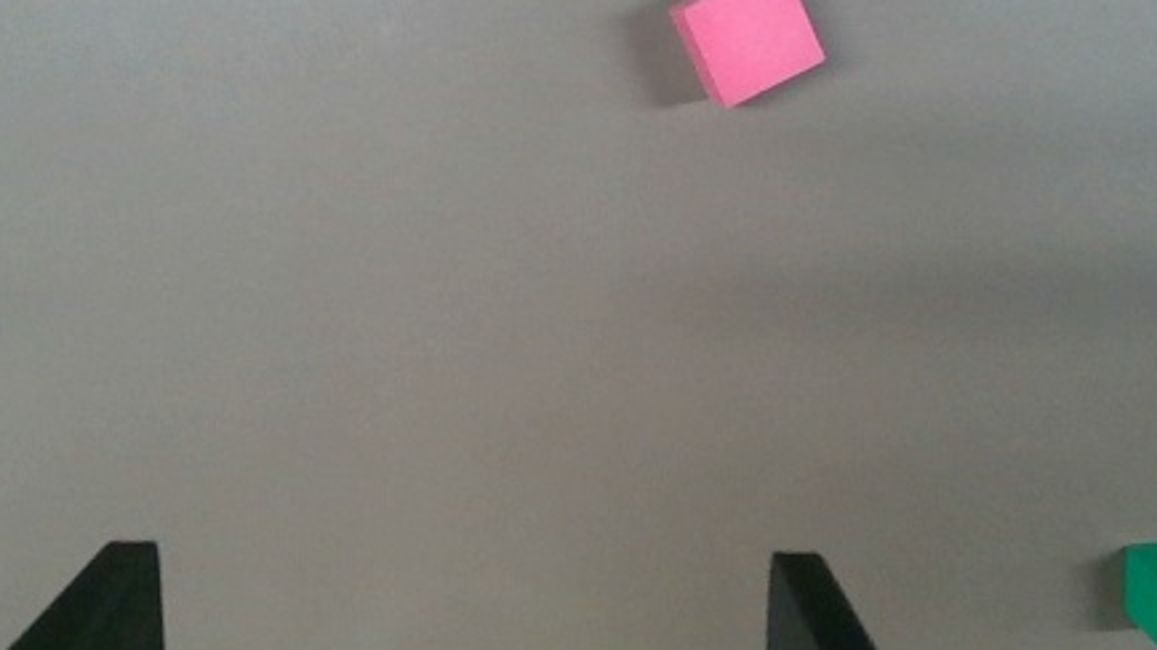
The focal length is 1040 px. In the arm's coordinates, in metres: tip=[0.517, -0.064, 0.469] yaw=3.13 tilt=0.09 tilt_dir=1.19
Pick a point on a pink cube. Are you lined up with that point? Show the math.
Pink cube: at (750, 35)
Spot straight below the gripper: (538, 189)
Gap right in the picture ~ 0.117 m
Gap up in the picture ~ 0.090 m
Picture right, in the arm's axes = (cos(yaw), sin(yaw)) = (cos(3.13), sin(3.13)) = (-1.000, 0.012)
Picture up, in the arm's axes = (-sin(yaw), cos(yaw)) = (-0.012, -1.000)
Move = gap right * picture right + gap up * picture up = 0.117 * (-1.000, 0.012) + 0.090 * (-0.012, -1.000) = (-0.118, -0.089) m
New position = tip + move = (0.517, -0.064) + (-0.118, -0.089) = (0.399, -0.153) m
Length of the move = sqrt((-0.118)**2 + (-0.089)**2) = 0.148 m
Lined up (within 0.02 m)? 0.148 >= 0.02, so no
